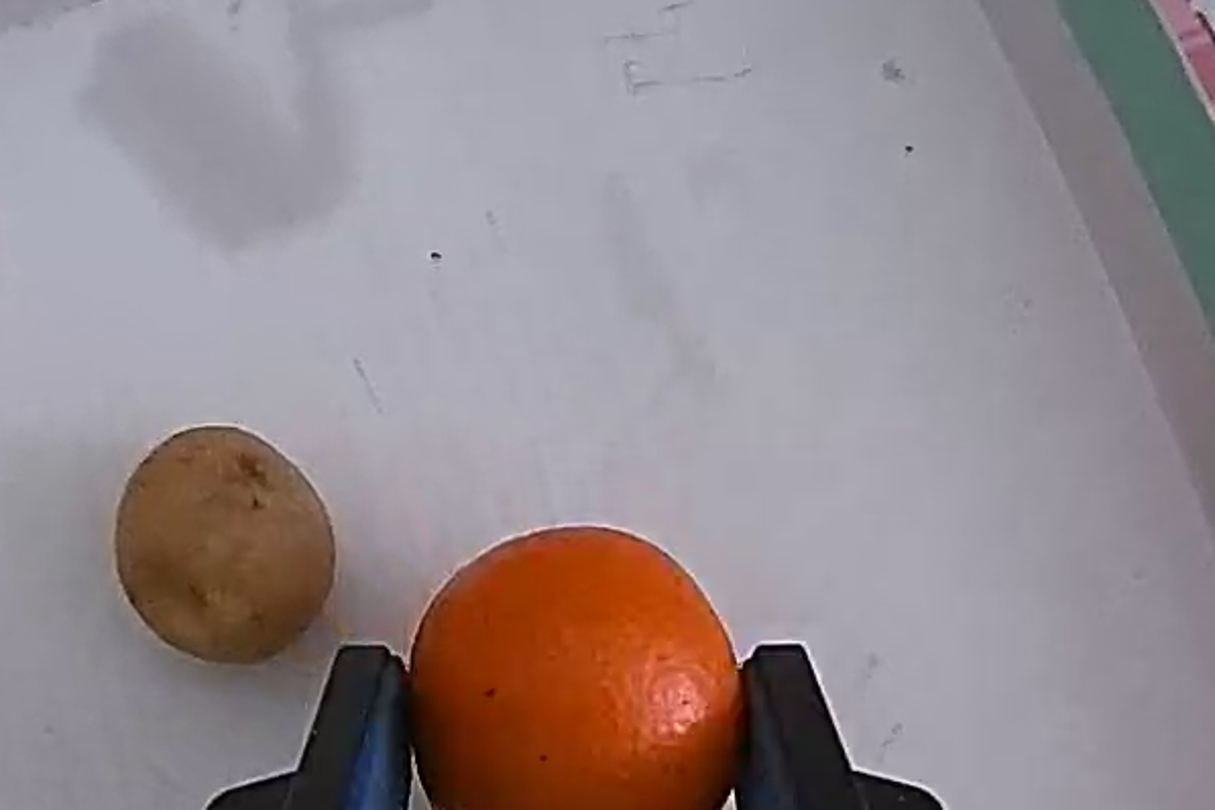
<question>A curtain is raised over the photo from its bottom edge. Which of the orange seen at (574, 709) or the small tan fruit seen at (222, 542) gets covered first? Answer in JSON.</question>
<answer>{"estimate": "the orange"}</answer>
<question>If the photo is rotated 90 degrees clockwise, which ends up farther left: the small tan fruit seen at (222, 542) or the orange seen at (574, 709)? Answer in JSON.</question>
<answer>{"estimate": "the orange"}</answer>
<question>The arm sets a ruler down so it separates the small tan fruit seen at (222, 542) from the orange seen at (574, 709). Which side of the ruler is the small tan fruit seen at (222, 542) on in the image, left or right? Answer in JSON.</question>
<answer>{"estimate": "left"}</answer>
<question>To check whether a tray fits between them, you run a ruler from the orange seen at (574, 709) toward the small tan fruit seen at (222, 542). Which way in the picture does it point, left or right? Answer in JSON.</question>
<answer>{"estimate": "left"}</answer>
